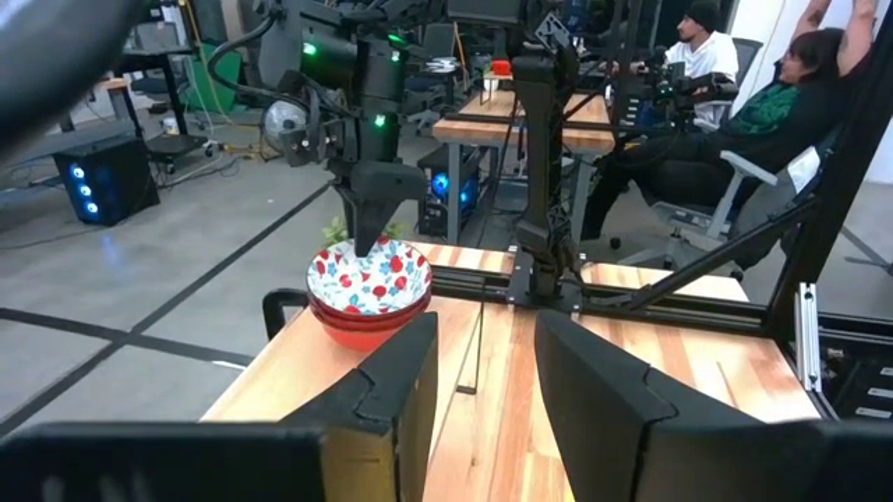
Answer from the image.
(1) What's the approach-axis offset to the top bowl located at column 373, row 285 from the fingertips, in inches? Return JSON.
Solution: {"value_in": 13.5}
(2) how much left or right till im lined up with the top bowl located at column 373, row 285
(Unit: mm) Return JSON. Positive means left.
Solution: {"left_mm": 92}
